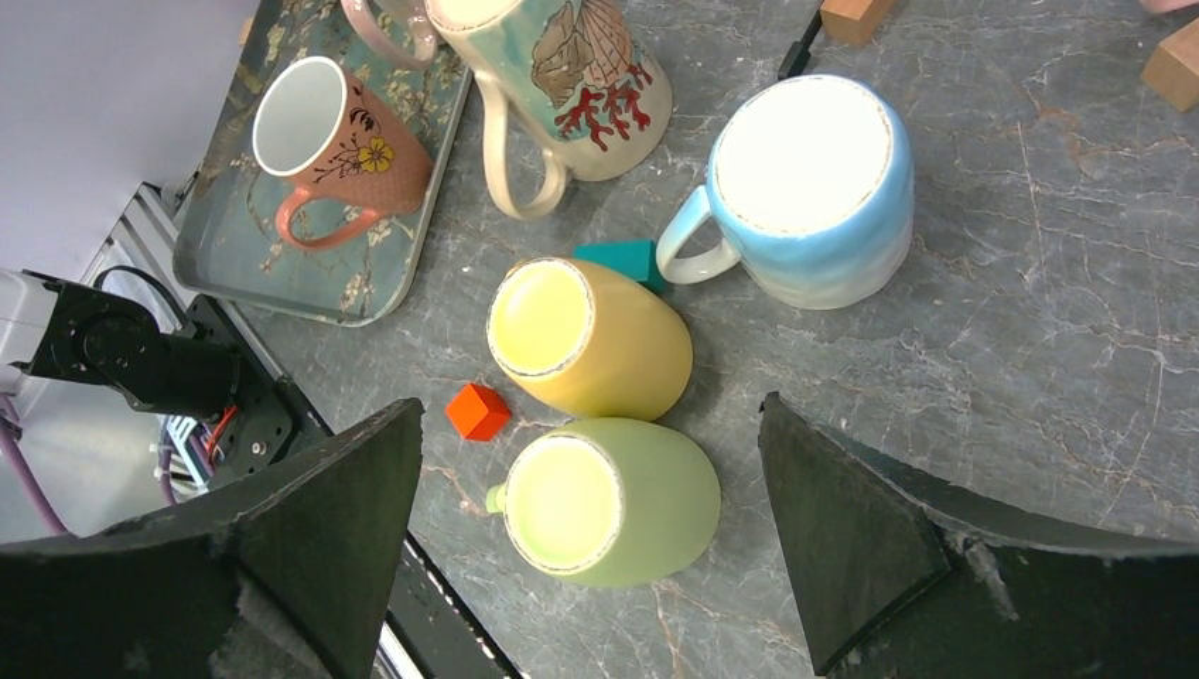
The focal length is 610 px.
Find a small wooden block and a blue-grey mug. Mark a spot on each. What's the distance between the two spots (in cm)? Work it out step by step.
Small wooden block: at (477, 410), depth ≈ 37.5 cm
Blue-grey mug: at (805, 194), depth ≈ 24.6 cm
Offset in the image plane ≈ 18.7 cm
Depth offset = 37.5 − 24.6 = 12.9 cm
Straight-line distance = √(offset in the image plane² + depth offset²) = √(18.7² + 12.9²) = 22.7 cm
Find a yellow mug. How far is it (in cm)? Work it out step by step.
Location: (588, 340)
Opposite edges: (562, 411), (617, 273)
Span in pixels = √((617 − 562)² + (411 − 273)²) = 149 px
Physical span ≈ 7.0 cm
Distance from the camera = focal length × physical span ÷ span in pixels = 610 × 7.0 ÷ 149 = 28.7 cm
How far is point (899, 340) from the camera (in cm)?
30.1
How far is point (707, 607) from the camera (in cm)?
31.4
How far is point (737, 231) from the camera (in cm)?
26.1
